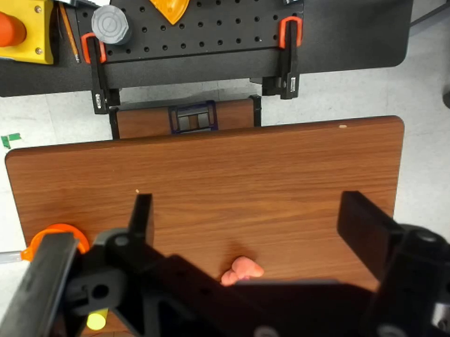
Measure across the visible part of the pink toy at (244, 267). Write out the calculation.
Actual size ≈ 6.3 cm
Endpoints: (222, 274), (258, 264)
Apparent size = √((258 - 222)² + (274 - 264)²) = 37 px
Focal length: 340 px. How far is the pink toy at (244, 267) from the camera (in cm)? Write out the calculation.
Depth = focal length × actual size / apparent size = 340 × 6.3 / 37 = 57.9 cm
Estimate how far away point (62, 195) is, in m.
0.534
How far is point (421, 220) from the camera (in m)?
1.467
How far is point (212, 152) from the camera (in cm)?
52.5
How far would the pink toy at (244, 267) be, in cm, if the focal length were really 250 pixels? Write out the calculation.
Depth = focal length × actual size / apparent size = 250 × 6.3 / 37 = 42.6 cm
